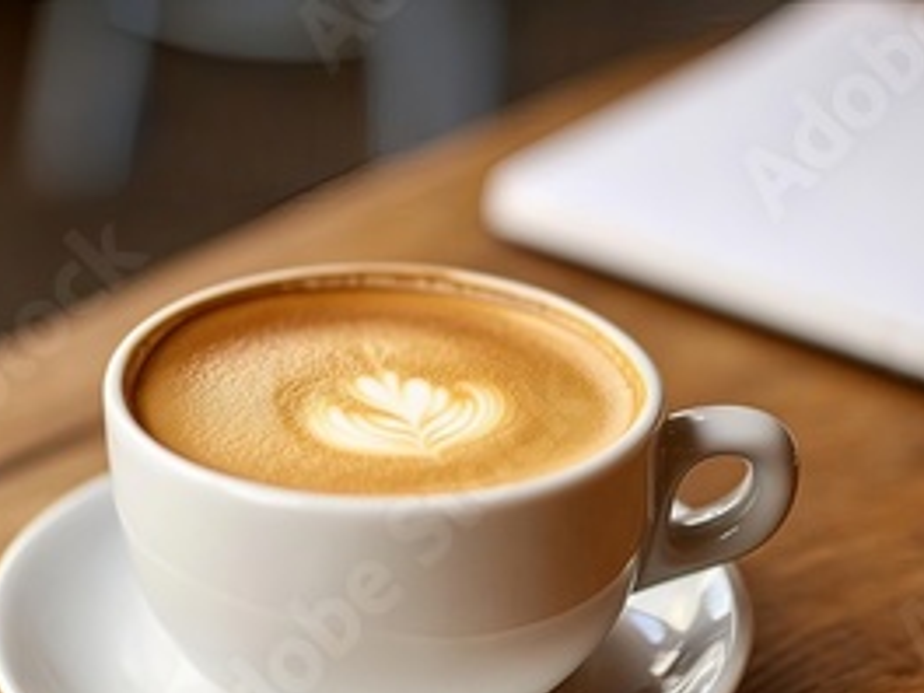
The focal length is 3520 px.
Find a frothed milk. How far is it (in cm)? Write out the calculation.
Position in the image: (383, 386)
Opposite edges: (127, 383), (642, 390)
Apparent span = √((642 − 127)² + (390 − 383)²) = 515 px
True span ≈ 9.8 cm
Depth = focal length × true span ÷ apparent span = 3520 × 9.8 ÷ 515 = 67.0 cm
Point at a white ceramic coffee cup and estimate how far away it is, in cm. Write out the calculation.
Position in the image: (425, 558)
Opposite edges: (138, 579), (782, 516)
Apparent span = √((782 − 138)² + (579 − 516)²) = 647 px
True span ≈ 11.8 cm
Depth = focal length × true span ÷ apparent span = 3520 × 11.8 ÷ 647 = 64.2 cm
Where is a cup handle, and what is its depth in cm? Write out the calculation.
Position in the image: (726, 512)
Opposite edges: (645, 586), (764, 414)
Apparent span = √((764 − 645)² + (586 − 414)²) = 209 px
True span ≈ 4.0 cm
Depth = focal length × true span ÷ apparent span = 3520 × 4.0 ÷ 209 = 67.4 cm
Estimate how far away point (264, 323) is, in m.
0.692
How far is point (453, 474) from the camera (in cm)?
64.3
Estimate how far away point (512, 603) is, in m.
0.641
